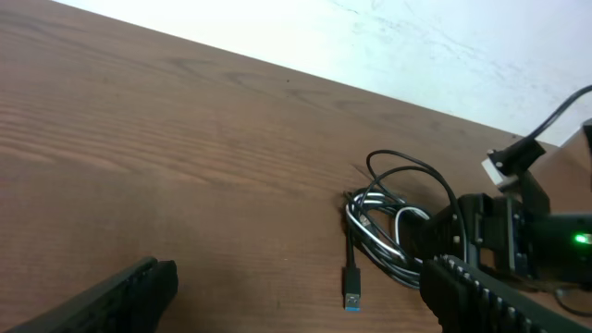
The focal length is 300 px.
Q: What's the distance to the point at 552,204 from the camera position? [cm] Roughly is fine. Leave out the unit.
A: 57
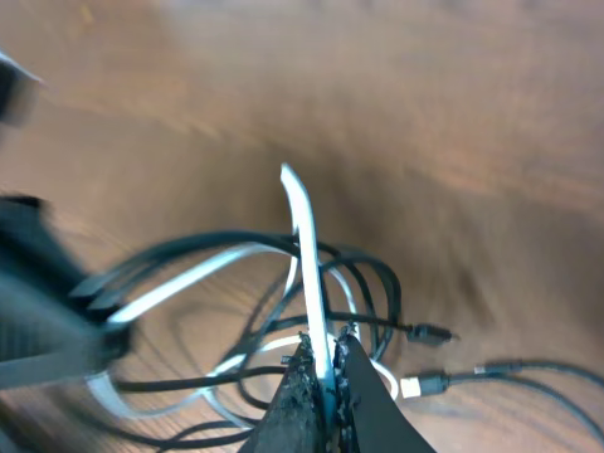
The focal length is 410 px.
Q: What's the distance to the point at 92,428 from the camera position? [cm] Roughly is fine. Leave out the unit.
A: 40
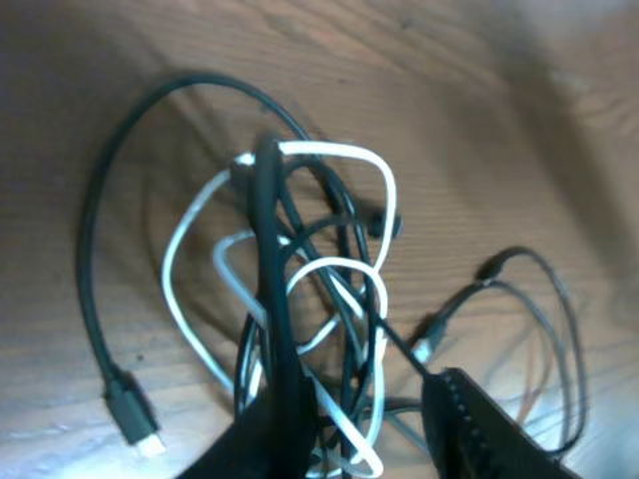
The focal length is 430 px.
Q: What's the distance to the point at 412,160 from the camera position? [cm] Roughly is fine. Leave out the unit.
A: 28
